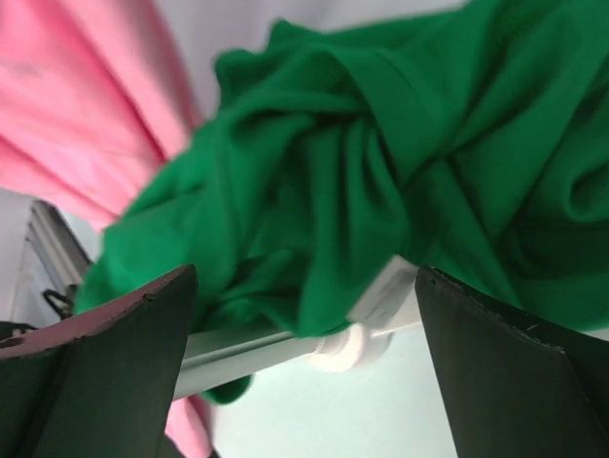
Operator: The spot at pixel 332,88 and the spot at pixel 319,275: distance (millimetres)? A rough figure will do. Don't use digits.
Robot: Eighty-one millimetres
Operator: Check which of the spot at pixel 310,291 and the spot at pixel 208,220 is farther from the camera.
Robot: The spot at pixel 208,220
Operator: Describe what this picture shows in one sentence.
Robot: A close-up view between two dark gripper fingers shows crumpled green fabric draped over a pale bar, with pink fabric at the upper left and a white surface around them.
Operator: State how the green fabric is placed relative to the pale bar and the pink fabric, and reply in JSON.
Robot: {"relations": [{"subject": "green fabric", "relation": "on", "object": "pale bar"}, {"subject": "green fabric", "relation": "next to", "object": "pink fabric"}]}
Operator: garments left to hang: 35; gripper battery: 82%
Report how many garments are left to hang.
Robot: There are 35 garments left to hang.
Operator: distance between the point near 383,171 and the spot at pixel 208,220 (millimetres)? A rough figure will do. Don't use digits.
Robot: Eighty-one millimetres
